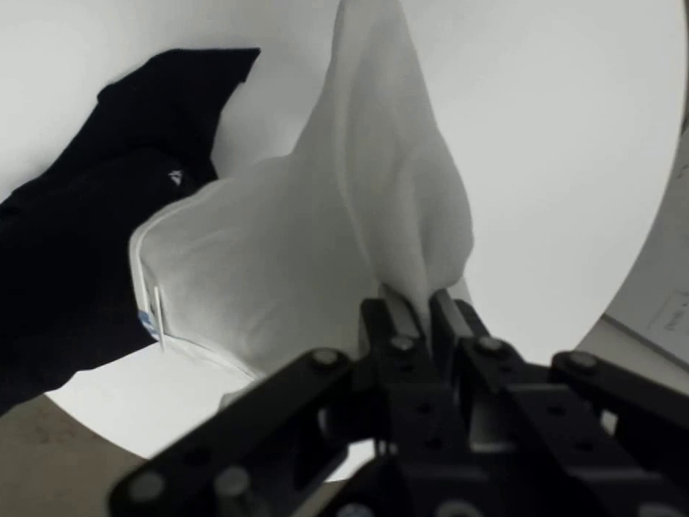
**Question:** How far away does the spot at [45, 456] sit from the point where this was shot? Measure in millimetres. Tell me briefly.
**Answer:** The depth of the spot at [45, 456] is 1622 millimetres.

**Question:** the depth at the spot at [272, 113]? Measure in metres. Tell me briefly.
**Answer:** From where the picture was taken, the spot at [272, 113] is about 0.588 metres away.

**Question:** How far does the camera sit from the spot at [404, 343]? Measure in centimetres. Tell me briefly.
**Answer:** The depth of the spot at [404, 343] is 12.9 centimetres.

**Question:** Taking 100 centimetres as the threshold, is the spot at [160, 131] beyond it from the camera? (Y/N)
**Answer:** N

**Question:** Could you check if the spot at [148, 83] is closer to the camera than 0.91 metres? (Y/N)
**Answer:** Y

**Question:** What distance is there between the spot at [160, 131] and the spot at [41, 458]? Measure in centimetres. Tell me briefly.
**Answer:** The real-world distance between the spot at [160, 131] and the spot at [41, 458] is approximately 153.0 centimetres.

